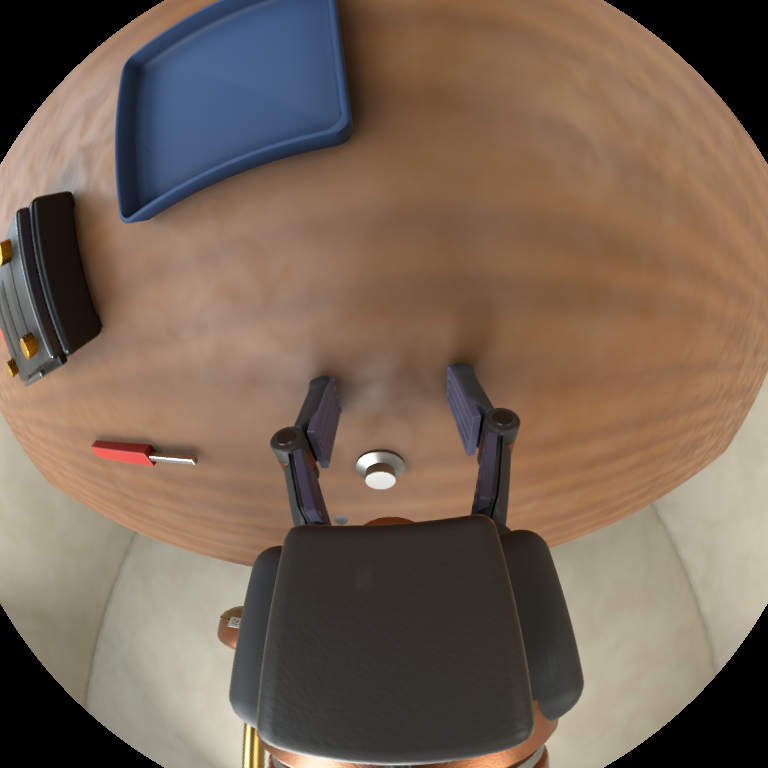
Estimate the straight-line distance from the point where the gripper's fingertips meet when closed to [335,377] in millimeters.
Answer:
33

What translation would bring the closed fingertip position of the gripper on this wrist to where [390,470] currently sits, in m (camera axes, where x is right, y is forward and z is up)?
(0.000, 0.032, -0.048)

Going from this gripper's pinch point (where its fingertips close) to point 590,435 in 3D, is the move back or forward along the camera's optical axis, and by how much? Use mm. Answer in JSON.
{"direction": "forward", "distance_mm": 38}

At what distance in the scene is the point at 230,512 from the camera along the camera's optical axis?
0.234 meters

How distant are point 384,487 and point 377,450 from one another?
0.028 meters

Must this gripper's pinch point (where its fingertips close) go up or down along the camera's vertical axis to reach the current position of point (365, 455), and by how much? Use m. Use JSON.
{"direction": "down", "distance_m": 0.039}

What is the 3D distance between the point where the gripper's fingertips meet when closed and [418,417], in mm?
29

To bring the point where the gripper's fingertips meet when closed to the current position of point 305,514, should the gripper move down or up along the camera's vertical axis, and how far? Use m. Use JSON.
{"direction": "down", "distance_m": 0.033}

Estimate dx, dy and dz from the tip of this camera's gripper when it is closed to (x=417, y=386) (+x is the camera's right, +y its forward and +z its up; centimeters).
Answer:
(1.4, 0.9, 0.7)

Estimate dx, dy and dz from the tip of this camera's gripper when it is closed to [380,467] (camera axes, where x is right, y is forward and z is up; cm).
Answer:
(-0.7, 3.1, -4.6)

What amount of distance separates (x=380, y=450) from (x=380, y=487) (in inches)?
1.09

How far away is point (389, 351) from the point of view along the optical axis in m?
0.134

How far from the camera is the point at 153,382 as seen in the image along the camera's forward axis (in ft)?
0.465

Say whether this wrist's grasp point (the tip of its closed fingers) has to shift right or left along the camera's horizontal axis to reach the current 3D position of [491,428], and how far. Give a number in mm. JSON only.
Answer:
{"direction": "right", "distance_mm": 36}

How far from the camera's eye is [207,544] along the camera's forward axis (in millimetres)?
312

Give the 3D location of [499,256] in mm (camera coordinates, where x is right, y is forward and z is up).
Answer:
(54, 106, 59)

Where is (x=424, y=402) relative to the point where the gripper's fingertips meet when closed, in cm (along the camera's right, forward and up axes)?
(1.9, 1.5, -0.2)

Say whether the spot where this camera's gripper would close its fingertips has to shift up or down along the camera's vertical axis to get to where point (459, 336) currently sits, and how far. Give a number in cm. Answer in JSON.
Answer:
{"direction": "up", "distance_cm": 3.2}

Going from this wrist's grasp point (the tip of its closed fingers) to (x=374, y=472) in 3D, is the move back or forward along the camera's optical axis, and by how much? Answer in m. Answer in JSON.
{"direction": "forward", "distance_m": 0.029}

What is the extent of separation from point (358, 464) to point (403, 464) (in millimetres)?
31
